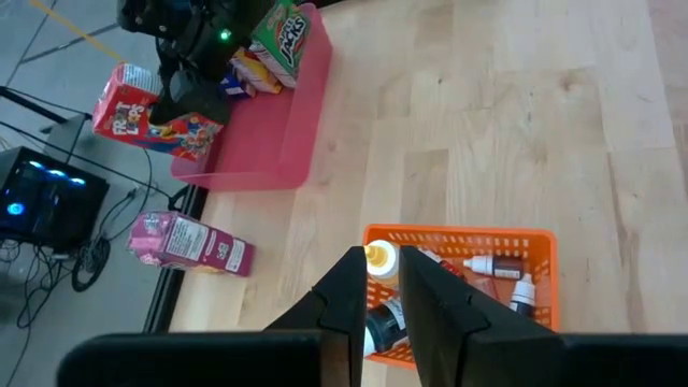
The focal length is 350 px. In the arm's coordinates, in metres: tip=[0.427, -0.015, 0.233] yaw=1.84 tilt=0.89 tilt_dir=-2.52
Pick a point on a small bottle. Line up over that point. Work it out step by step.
Small bottle: at (500, 267)
Spot straight below the gripper: (465, 331)
Gap right in the picture ≈ 0.038 m
Gap up in the picture ≈ 0.048 m
Picture right, in the arm's axes = (cos(yaw), sin(yaw)) = (cos(1.84), sin(1.84)) = (-0.266, 0.964)
Picture up, in the arm's axes = (-sin(yaw), cos(yaw)) = (-0.964, -0.266)
Move = gap right × picture right + gap up × picture up = 0.038 × (-0.266, 0.964) + 0.048 × (-0.964, -0.266) = (-0.056, 0.024) m
Target = tip + move = (0.427, -0.015) + (-0.056, 0.024) = (0.371, 0.009) m
Length of the move = √((-0.056)² + 0.024²) = 0.061 m
Lined up before the move (within 0.02 m)? 0.061 ≥ 0.02, so no
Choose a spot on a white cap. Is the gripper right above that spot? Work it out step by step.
White cap: at (478, 263)
Spot straight below the gripper: (465, 331)
Gap right in the picture ≈ 0.021 m
Gap up in the picture ≈ 0.053 m
Picture right, in the arm's axes = (cos(yaw), sin(yaw)) = (cos(1.84), sin(1.84)) = (-0.266, 0.964)
Picture up, in the arm's axes = (-sin(yaw), cos(yaw)) = (-0.964, -0.266)
Move = gap right × picture right + gap up × picture up = 0.021 × (-0.266, 0.964) + 0.053 × (-0.964, -0.266) = (-0.057, 0.006) m
Target = tip + move = (0.427, -0.015) + (-0.057, 0.006) = (0.370, -0.009) m
Length of the move = √((-0.057)² + 0.006²) = 0.057 m
Lined up (within 0.02 m)? 0.057 ≥ 0.02, so no
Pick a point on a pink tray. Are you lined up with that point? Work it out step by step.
Pink tray: at (261, 152)
Spot straight below the gripper: (465, 331)
Gap right in the picture ≈ -0.244 m
Gap up in the picture ≈ 0.251 m
Picture right, in the arm's axes = (cos(yaw), sin(yaw)) = (cos(1.84), sin(1.84)) = (-0.266, 0.964)
Picture up, in the arm's axes = (-sin(yaw), cos(yaw)) = (-0.964, -0.266)
Move = gap right × picture right + gap up × picture up = -0.244 × (-0.266, 0.964) + 0.251 × (-0.964, -0.266) = (-0.177, -0.302) m
Target = tip + move = (0.427, -0.015) + (-0.177, -0.302) = (0.250, -0.317) m
Length of the move = √((-0.177)² + (-0.302)²) = 0.350 m
Lined up (within 0.02 m)? 0.350 ≥ 0.02, so no
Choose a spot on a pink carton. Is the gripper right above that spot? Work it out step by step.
Pink carton: at (173, 242)
Spot straight below the gripper: (465, 331)
Gap right in the picture ≈ -0.251 m
Gap up in the picture ≈ 0.081 m
Picture right, in the arm's axes = (cos(yaw), sin(yaw)) = (cos(1.84), sin(1.84)) = (-0.266, 0.964)
Picture up, in the arm's axes = (-sin(yaw), cos(yaw)) = (-0.964, -0.266)
Move = gap right × picture right + gap up × picture up = -0.251 × (-0.266, 0.964) + 0.081 × (-0.964, -0.266) = (-0.011, -0.264) m
Target = tip + move = (0.427, -0.015) + (-0.011, -0.264) = (0.416, -0.279) m
Length of the move = √((-0.011)² + (-0.264)²) = 0.264 m
Lined up (within 0.02 m)? 0.264 ≥ 0.02, so no
